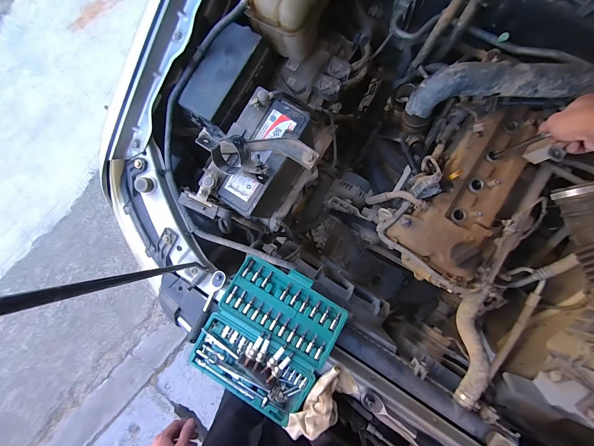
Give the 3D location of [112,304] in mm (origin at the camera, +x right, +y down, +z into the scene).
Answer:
(-1175, 520, 1631)

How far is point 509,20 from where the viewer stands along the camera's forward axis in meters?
0.569

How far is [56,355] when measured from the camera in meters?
1.631

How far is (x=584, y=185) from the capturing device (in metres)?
0.526

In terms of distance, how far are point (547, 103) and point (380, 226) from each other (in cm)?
40.5

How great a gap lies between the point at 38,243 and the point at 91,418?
1.172 m

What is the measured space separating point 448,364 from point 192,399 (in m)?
1.449

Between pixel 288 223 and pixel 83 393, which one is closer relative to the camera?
pixel 288 223

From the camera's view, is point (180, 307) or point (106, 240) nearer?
point (180, 307)

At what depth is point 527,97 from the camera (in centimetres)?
50.3

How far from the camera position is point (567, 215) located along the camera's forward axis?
53.6 centimetres

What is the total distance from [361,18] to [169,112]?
0.564 meters

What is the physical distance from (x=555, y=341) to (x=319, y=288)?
0.583 m

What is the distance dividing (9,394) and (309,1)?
263.0cm

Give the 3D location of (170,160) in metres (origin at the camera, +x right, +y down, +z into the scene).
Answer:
(-0.274, -0.135, 0.557)

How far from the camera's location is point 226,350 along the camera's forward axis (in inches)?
19.97

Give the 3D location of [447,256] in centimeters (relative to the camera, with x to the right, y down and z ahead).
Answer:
(32.4, 7.2, 55.2)

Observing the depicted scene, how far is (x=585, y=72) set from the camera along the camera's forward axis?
47.7 cm

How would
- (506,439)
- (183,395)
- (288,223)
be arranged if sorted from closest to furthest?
(506,439)
(288,223)
(183,395)

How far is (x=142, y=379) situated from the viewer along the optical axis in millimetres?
1529

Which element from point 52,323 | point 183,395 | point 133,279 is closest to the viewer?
point 133,279

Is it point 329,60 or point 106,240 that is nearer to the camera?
point 329,60

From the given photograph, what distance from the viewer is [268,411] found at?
500mm
